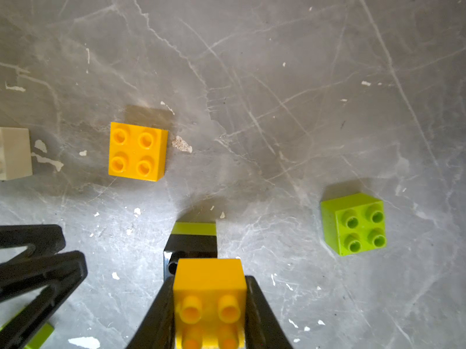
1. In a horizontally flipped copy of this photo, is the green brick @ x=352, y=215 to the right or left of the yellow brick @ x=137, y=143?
left
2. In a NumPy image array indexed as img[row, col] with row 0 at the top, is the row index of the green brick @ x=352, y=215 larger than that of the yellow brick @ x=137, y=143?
yes
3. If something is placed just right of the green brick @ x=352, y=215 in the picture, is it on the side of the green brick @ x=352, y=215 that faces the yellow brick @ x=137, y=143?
no
